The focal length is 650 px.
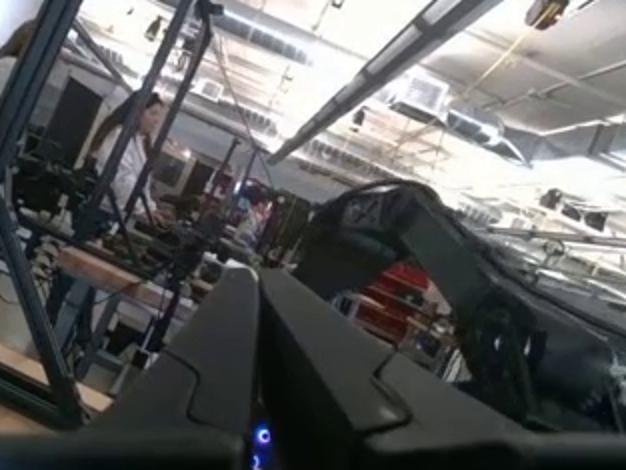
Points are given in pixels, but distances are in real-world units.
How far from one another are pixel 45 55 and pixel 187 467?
0.74 metres

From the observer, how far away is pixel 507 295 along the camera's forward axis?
43.3 centimetres

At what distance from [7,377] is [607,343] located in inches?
24.39

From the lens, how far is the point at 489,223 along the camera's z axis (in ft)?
16.50

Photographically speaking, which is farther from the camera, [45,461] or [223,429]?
[223,429]

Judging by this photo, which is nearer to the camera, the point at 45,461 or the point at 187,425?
the point at 45,461

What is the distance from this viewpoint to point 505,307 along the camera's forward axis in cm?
43.1

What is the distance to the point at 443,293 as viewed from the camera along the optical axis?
1.591ft

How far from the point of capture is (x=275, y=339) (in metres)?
0.09

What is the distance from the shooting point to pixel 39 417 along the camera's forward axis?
698mm

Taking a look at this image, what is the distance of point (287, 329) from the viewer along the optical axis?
84 mm

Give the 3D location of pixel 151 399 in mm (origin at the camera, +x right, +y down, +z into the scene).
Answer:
(-16, 16, 63)

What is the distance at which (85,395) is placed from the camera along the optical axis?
0.76 meters

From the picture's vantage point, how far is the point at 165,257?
201.8 cm

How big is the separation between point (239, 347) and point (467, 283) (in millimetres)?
404

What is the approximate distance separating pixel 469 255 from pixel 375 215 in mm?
143

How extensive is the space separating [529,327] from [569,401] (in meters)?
0.05

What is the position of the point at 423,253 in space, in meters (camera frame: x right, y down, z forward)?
(0.081, 0.013, 0.529)

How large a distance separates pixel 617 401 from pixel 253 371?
407 mm

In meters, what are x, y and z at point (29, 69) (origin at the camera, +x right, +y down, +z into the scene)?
(-0.315, -0.185, 0.671)
